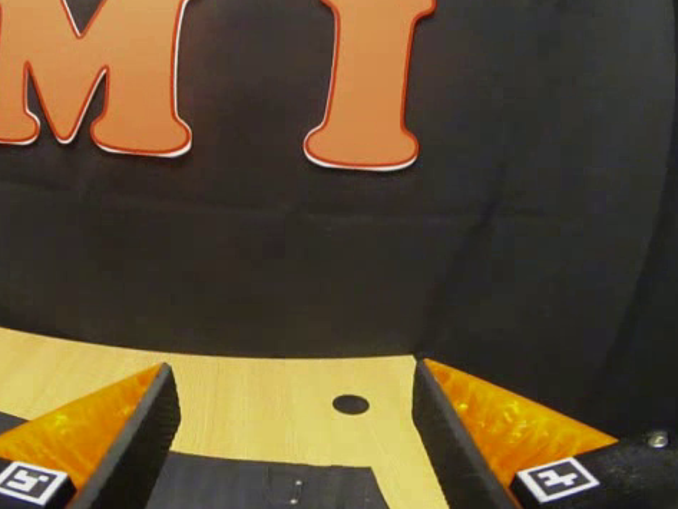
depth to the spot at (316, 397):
66.7 centimetres
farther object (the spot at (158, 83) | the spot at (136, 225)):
the spot at (136, 225)
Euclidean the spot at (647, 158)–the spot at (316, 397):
73.0 centimetres
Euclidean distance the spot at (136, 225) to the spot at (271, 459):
40.8 centimetres
